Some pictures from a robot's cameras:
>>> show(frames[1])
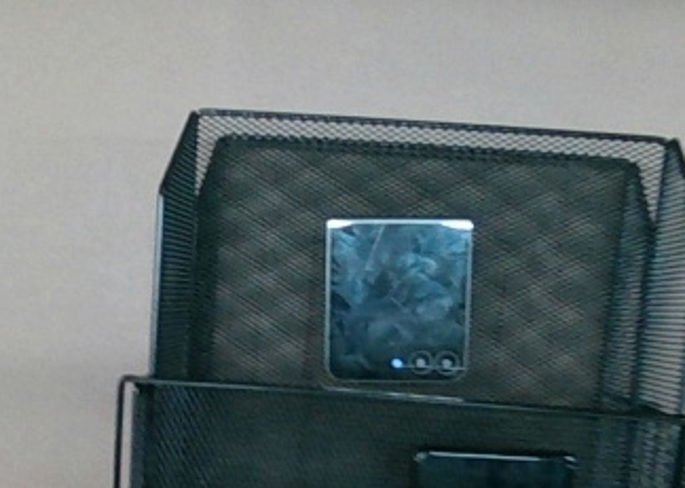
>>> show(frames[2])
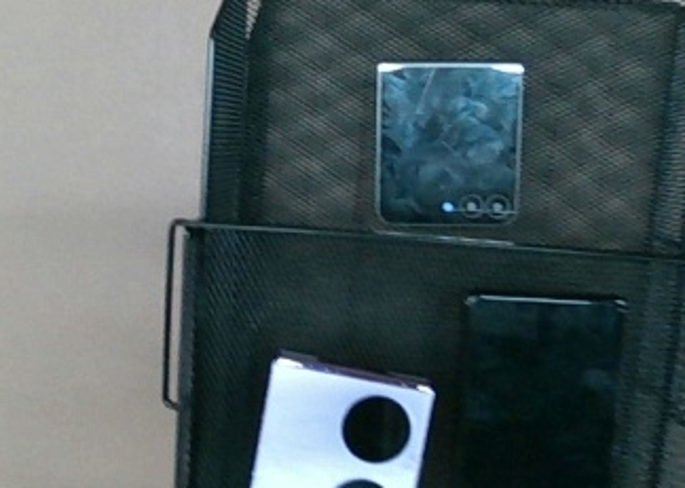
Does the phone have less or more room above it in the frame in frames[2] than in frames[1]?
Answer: Less.
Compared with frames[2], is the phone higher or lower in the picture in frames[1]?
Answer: Lower.
